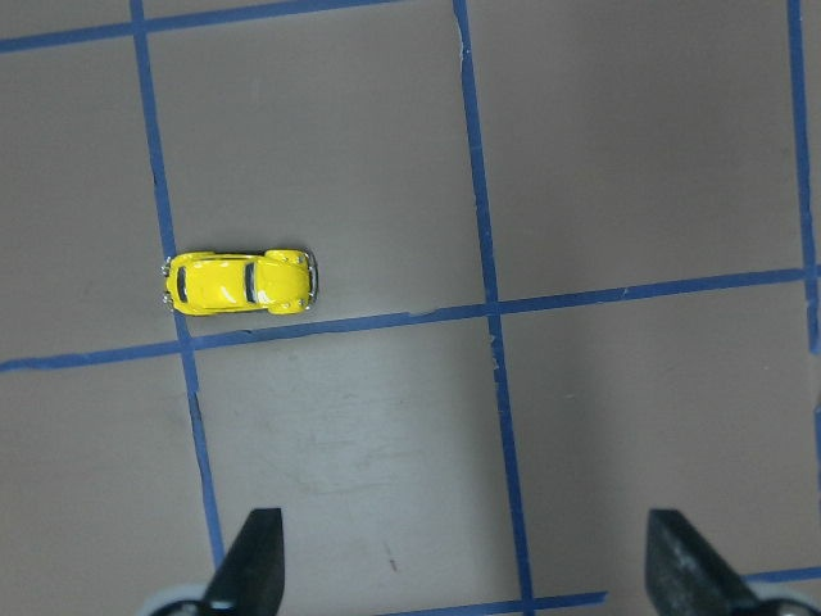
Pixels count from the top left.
Along the approach direction, how far is the yellow beetle car past the fingertips? No need to be exact. Spell it out.
Answer: twenty-seven centimetres
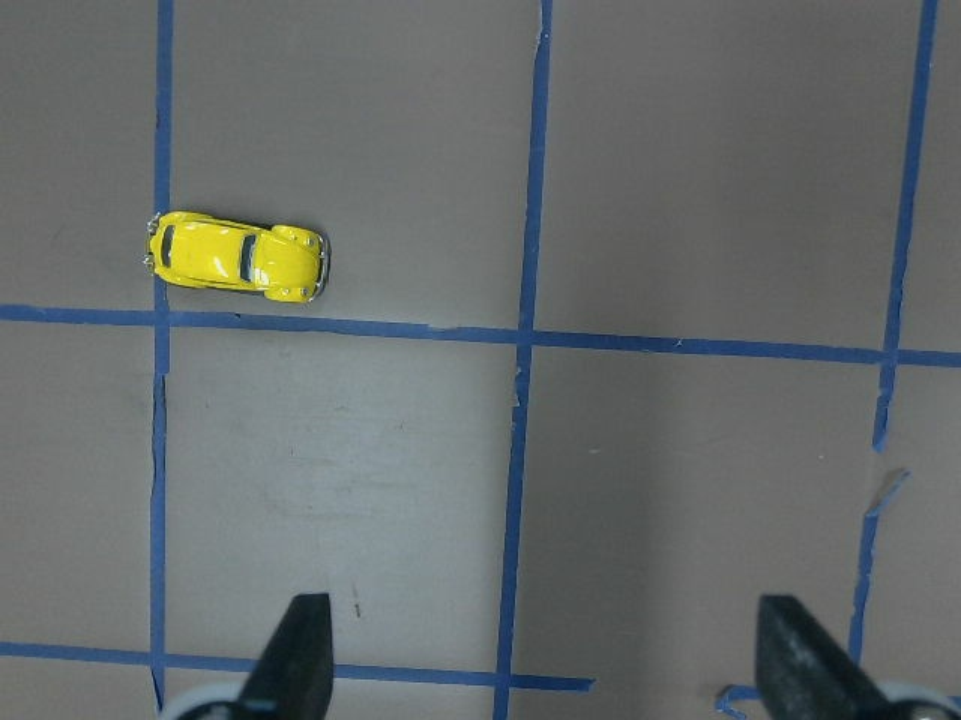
Along the approach direction, how far is the yellow beetle car past the fingertips? No need to be exact. Spell it out.
Answer: twenty-seven centimetres
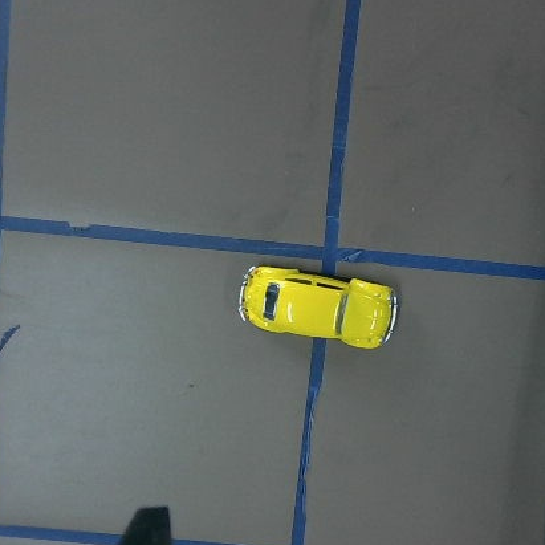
Along the approach direction, how far is the yellow beetle car past the fingertips? No need to be exact. Spell it out.
Answer: twenty-seven centimetres
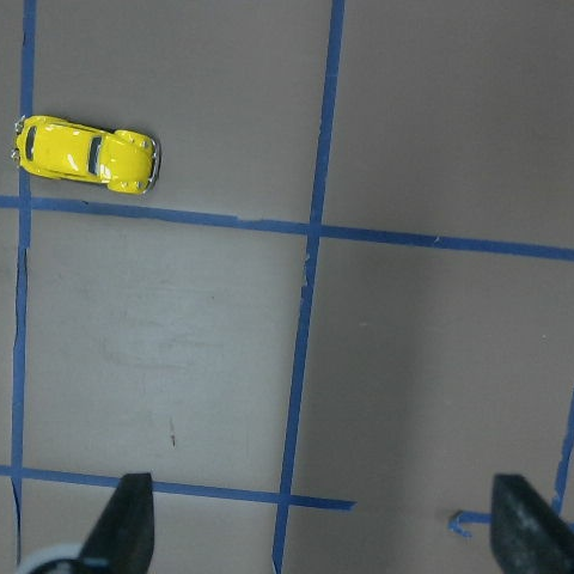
Along the approach direction, how far is the yellow beetle car past the fingertips? No need to be exact. Spell it out.
Answer: twenty-seven centimetres
